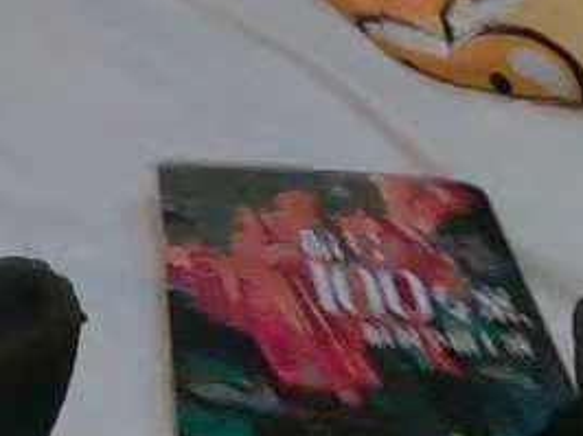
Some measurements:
What depth does the camera see the book at pixel [386, 428] at? A rough figure will do.
27 centimeters
Determine the distance from the book at pixel [386, 428] to the spot at pixel [174, 31]. A rough figure will do.
27 centimeters
Depth reading at the spot at pixel [426, 174]? A rough figure will do.
40 centimeters
Depth-wise, which is further back, the spot at pixel [12, 117] or the spot at pixel [386, 362]?
the spot at pixel [12, 117]
Next, the distance between the spot at pixel [279, 161] and the spot at pixel [426, 174]. A rough figure will do.
7 centimeters
